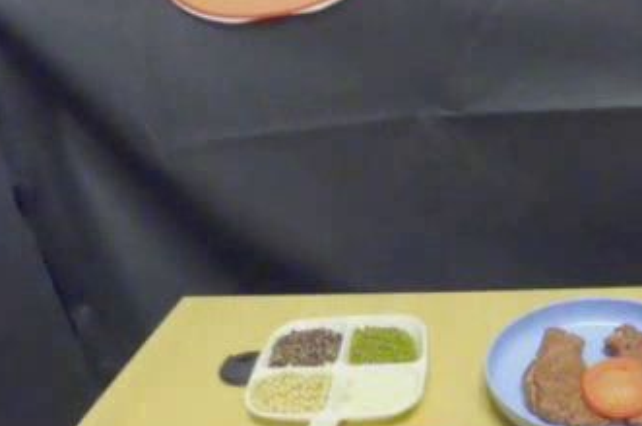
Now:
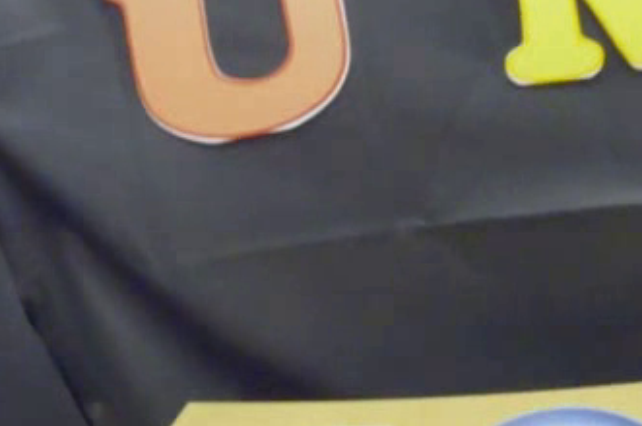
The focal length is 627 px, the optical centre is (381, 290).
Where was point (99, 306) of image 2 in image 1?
[95, 199]
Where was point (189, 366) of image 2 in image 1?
[186, 260]
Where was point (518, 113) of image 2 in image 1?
[550, 12]
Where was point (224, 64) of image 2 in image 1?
out of view
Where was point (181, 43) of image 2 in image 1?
out of view
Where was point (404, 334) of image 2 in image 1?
[419, 233]
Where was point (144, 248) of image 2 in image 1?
[149, 135]
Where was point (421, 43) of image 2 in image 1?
out of view
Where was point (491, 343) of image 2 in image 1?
[509, 247]
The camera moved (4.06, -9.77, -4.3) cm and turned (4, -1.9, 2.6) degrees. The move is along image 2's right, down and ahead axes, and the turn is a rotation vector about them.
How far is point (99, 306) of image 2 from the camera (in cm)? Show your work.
In image 1: (95, 199)
Lens distortion: too large to triangulate
Depth by eye: about 85.2 cm
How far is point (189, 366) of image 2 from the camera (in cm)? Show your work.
In image 1: (186, 260)
Lens distortion: too large to triangulate
Depth by eye: about 90.2 cm
